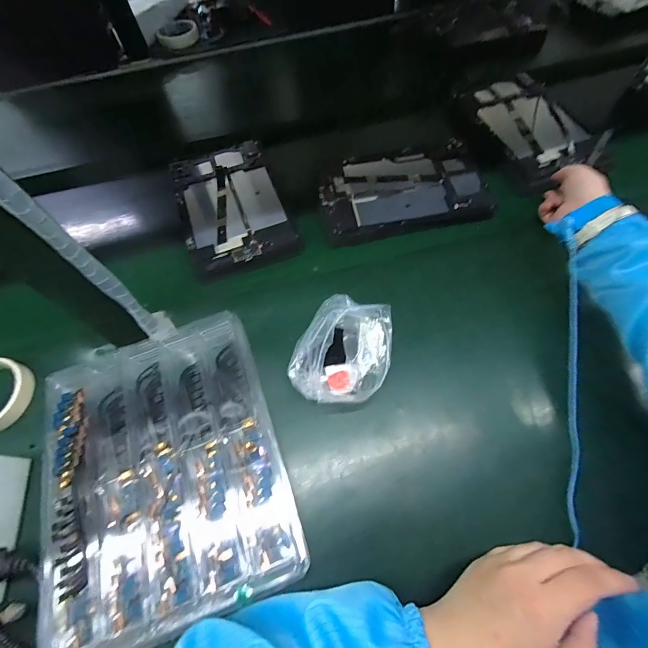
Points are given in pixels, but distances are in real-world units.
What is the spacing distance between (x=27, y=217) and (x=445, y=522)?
430 mm

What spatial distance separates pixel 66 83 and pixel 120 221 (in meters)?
0.51

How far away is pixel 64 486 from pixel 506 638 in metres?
0.39

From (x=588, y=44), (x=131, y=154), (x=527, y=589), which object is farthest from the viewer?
(x=131, y=154)

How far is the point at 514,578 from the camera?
9.25 inches

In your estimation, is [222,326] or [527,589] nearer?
[527,589]

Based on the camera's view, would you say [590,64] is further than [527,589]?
Yes

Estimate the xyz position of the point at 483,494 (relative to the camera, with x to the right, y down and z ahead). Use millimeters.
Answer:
(155, 166, 337)

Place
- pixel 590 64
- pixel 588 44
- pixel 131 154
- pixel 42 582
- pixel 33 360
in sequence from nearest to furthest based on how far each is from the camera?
pixel 42 582
pixel 590 64
pixel 588 44
pixel 131 154
pixel 33 360

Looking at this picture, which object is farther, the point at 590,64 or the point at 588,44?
the point at 588,44

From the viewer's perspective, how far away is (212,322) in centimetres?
40.8

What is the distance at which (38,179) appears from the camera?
2.770 ft

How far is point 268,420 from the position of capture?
0.37 meters

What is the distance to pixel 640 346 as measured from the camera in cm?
31.7

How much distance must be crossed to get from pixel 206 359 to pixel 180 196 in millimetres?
282

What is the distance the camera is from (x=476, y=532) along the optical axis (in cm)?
31.9

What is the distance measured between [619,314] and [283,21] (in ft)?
3.49

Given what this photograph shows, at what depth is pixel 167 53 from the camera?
0.78 meters

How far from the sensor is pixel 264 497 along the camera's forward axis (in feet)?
1.08

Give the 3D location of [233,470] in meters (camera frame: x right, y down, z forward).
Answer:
(-0.089, 0.144, 0.339)

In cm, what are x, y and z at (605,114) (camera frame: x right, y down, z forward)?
(52.8, -39.3, 64.7)

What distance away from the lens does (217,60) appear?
0.86 metres

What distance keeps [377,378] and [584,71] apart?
745 mm
